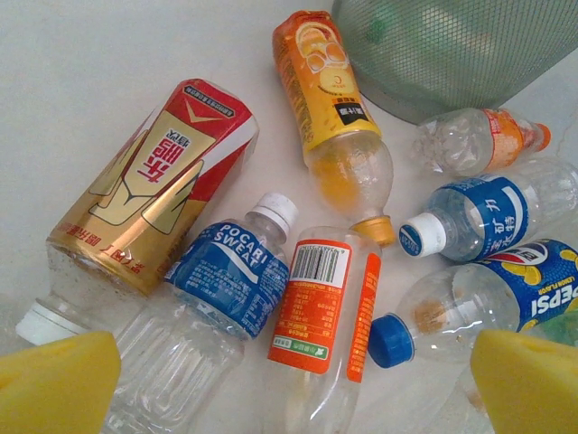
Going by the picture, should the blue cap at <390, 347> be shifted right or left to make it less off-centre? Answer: Left
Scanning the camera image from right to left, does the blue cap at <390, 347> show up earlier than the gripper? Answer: Yes
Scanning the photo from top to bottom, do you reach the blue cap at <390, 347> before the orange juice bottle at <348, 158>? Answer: No
